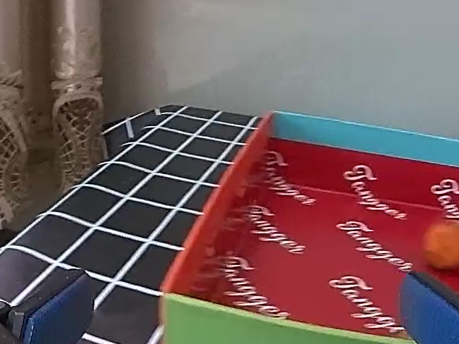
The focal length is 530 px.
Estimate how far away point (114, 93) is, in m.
0.64
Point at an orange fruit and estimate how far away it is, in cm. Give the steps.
Location: (450, 246)
Edges: (453, 220), (453, 271)
Size in the image = 271 - 220 = 51 px
True size ≈ 3.1 cm
Depth = focal length · true size / size in the image = 530 · 3.1 / 51 = 32.2 cm
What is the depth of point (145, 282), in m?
0.28
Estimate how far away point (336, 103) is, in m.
0.58
